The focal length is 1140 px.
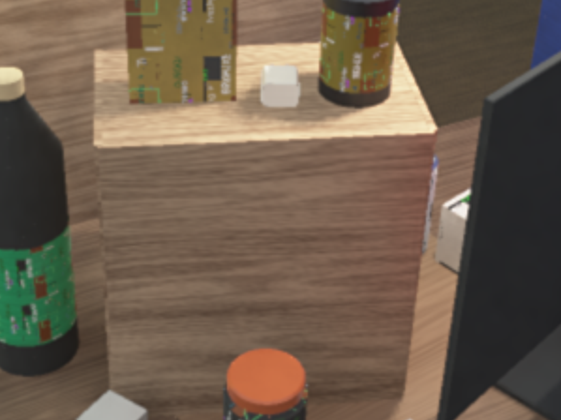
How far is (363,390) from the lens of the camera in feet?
3.595

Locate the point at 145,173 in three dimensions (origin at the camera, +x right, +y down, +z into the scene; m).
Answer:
(-0.109, -0.030, 0.917)

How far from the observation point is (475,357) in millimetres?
950

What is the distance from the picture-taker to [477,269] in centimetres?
87.6

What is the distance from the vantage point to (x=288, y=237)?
0.974 m

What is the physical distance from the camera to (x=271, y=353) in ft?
3.170

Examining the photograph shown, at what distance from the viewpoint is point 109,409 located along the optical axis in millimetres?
1027

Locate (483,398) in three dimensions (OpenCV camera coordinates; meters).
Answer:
(0.196, 0.182, 1.114)

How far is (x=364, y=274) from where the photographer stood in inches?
39.78

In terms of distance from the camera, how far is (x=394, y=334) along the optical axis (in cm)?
105.8

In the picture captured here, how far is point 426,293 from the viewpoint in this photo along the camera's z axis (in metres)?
1.236
